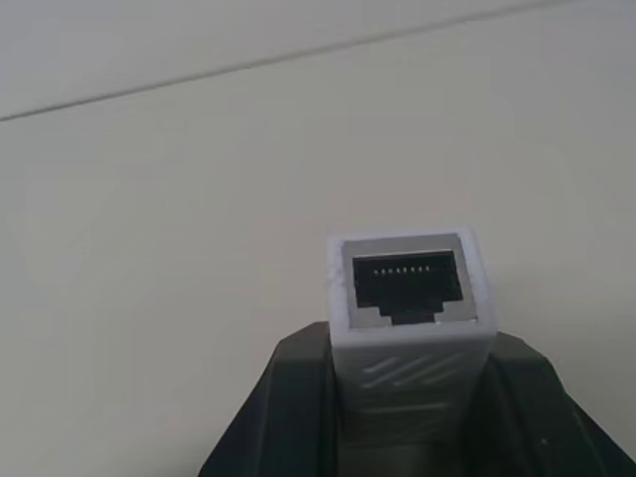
Camera-to-white coupler at (408, 315) range?

72 mm

Find the depth of the spot at (189, 83).

155 mm

From the white coupler at (408, 315), how far is the spot at (333, 342)?

10 mm

Depth to the spot at (333, 342), please.

71 mm

Work out how far the spot at (507, 381) is from the camera's viewpoint.

70 mm

From this vantage point, how far off is the spot at (540, 17)?

166 mm

Tell me which of the spot at (62, 111) and the spot at (336, 311) sits nearer to the lens.

the spot at (336, 311)

